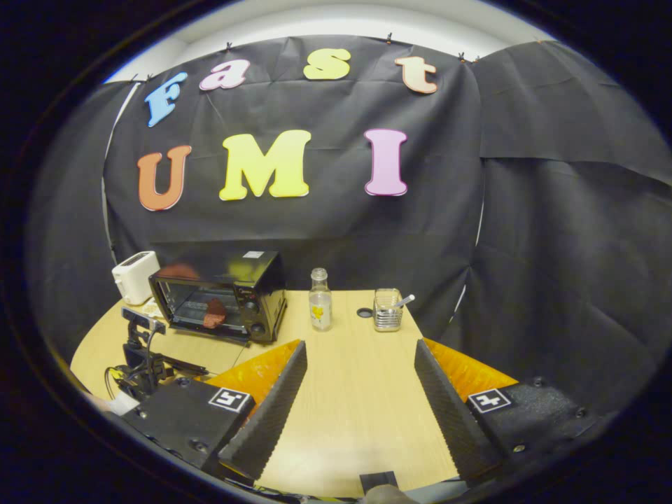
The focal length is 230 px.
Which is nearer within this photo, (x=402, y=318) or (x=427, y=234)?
(x=402, y=318)

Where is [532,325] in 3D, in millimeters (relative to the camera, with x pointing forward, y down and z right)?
(491, 278, 646)

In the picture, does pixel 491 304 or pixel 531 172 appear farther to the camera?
pixel 491 304

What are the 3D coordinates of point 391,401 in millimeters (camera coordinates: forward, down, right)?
(331, 326, 99)

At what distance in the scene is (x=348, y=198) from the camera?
0.810 meters

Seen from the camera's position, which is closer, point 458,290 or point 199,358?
point 199,358

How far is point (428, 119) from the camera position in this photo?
691 millimetres

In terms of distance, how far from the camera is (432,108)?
0.673m

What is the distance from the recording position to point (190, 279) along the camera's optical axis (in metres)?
0.452

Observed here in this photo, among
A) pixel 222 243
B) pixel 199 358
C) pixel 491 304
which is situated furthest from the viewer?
pixel 222 243

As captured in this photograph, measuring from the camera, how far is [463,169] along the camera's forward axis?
74.7cm

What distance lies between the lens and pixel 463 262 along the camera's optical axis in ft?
2.837

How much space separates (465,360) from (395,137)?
858mm

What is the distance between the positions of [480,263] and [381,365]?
659 mm

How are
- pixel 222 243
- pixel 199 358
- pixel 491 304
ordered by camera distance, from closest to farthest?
pixel 199 358 < pixel 491 304 < pixel 222 243

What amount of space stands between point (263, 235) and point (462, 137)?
36.60 inches

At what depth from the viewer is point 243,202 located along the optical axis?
80.7cm

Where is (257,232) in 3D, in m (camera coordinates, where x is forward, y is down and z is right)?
(0.841, -0.089, -0.310)

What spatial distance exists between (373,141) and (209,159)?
65.4 centimetres

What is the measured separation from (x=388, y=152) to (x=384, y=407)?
87.0 cm

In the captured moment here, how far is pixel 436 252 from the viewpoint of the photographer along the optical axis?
861mm

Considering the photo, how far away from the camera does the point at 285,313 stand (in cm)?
64.9

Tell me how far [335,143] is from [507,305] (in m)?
0.944
